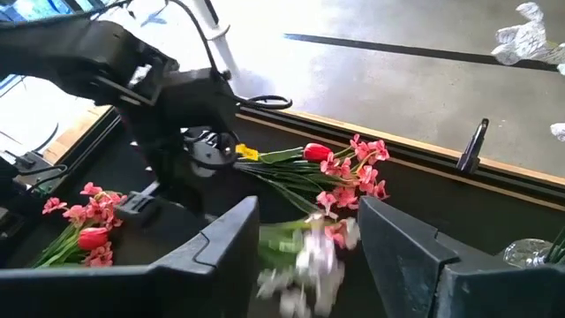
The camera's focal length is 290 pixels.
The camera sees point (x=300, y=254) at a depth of 364mm.
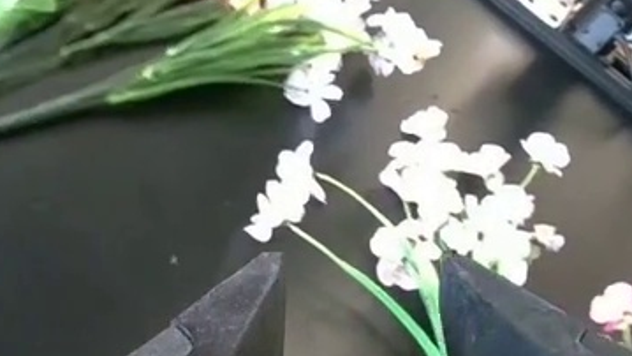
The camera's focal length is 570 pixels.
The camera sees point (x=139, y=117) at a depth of 312mm.
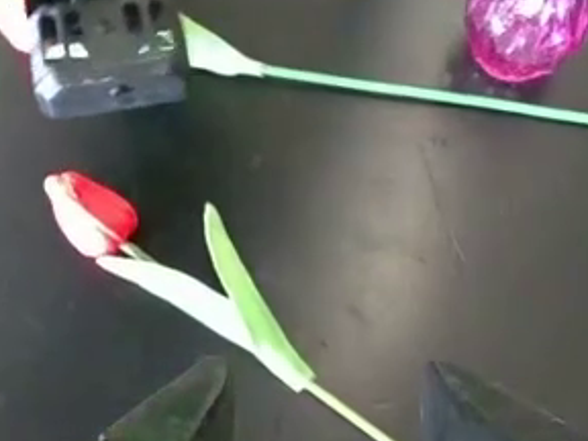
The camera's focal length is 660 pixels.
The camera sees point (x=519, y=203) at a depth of 327mm.
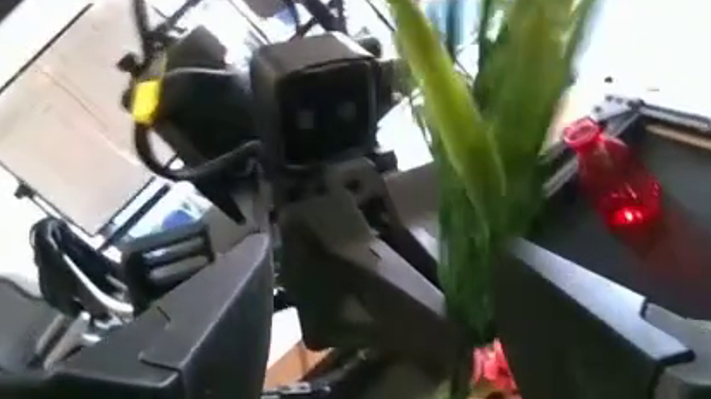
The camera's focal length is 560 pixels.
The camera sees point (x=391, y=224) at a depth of 225mm.
